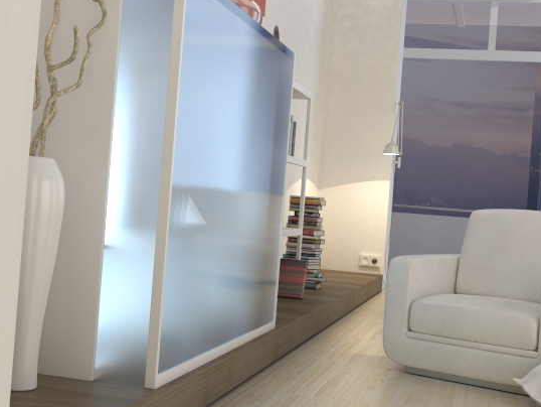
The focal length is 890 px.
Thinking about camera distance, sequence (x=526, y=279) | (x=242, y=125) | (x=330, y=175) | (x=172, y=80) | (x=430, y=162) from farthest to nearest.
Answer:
(x=430, y=162) → (x=330, y=175) → (x=526, y=279) → (x=242, y=125) → (x=172, y=80)

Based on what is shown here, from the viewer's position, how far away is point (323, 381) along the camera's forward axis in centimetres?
410

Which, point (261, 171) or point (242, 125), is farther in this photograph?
point (261, 171)

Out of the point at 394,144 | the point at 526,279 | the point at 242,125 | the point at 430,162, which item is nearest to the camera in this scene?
the point at 242,125

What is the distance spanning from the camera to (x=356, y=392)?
154 inches

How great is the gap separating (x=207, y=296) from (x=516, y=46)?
16.0m

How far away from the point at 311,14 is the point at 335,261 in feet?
8.05

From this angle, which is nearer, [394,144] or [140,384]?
[140,384]

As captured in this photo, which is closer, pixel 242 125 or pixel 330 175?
pixel 242 125

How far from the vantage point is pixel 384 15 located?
8.81 m

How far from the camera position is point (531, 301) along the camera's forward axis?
4.66m

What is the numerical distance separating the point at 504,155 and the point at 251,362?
14.4m

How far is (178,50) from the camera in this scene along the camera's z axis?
115 inches

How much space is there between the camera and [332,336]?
550 cm

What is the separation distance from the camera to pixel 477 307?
14.0 ft

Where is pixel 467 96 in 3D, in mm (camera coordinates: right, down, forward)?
(3749, -2044, 17052)

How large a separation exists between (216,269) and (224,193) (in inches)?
11.7

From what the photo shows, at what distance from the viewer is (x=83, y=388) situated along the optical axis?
9.35 ft

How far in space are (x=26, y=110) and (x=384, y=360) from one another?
327cm

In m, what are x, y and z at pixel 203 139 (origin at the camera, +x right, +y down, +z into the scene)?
(-0.24, -0.23, 3.21)

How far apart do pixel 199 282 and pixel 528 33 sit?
16.3 meters

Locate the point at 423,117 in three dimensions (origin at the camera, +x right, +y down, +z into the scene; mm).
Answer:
(2854, -1602, 16634)

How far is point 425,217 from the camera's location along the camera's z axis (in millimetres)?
12345
